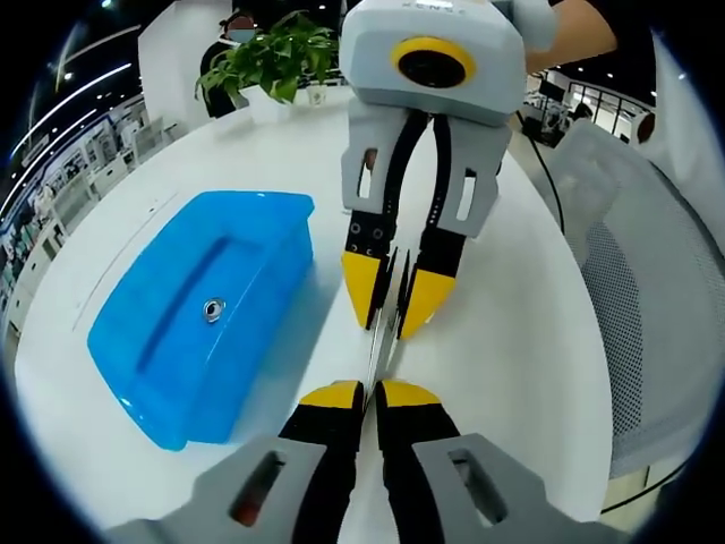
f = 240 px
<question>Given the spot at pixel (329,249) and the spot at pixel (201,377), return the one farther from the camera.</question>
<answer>The spot at pixel (329,249)</answer>
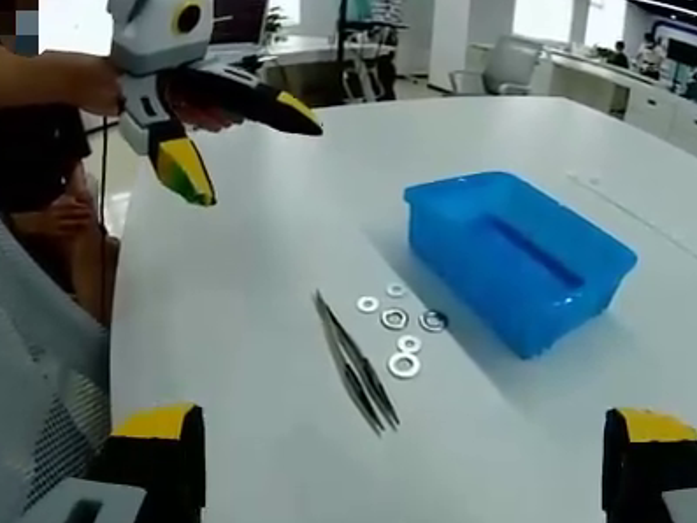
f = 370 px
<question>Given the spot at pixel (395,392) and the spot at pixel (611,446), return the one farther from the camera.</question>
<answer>The spot at pixel (395,392)</answer>
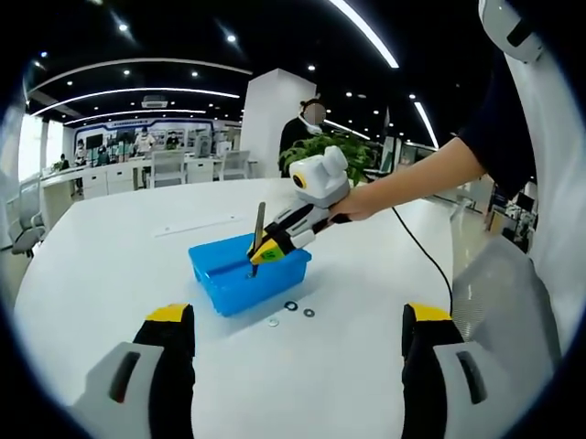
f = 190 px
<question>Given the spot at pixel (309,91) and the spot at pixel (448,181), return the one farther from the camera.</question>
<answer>The spot at pixel (309,91)</answer>
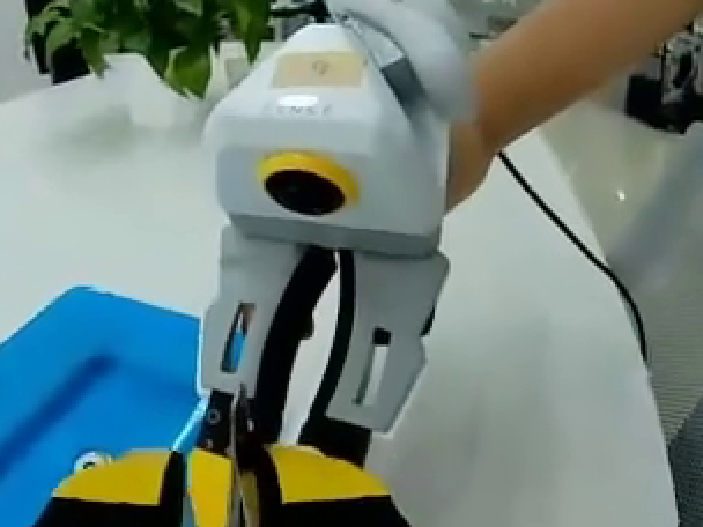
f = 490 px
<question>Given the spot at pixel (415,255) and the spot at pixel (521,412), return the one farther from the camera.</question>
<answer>The spot at pixel (521,412)</answer>
